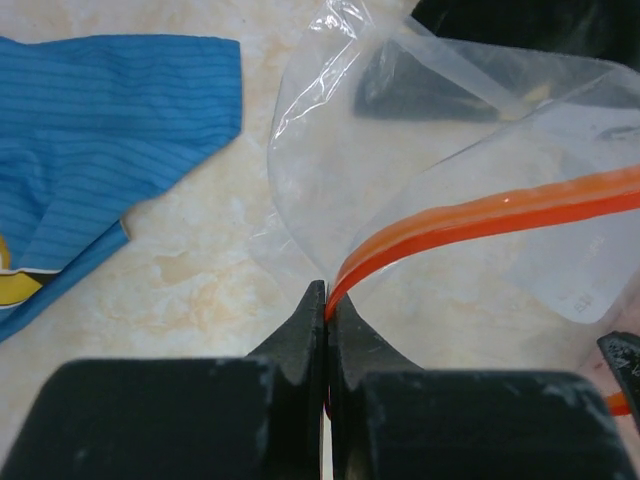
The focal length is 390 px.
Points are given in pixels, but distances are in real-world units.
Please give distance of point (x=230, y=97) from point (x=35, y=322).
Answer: My estimate is 264 mm.
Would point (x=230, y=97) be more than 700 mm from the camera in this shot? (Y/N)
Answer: N
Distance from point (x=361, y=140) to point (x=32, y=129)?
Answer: Straight line: 299 mm.
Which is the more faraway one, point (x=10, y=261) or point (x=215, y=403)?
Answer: My answer is point (x=10, y=261).
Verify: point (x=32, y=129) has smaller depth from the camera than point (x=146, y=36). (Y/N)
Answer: Y
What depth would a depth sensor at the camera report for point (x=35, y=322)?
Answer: 322 mm, roughly.
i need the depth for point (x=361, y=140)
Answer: 401 mm from the camera.
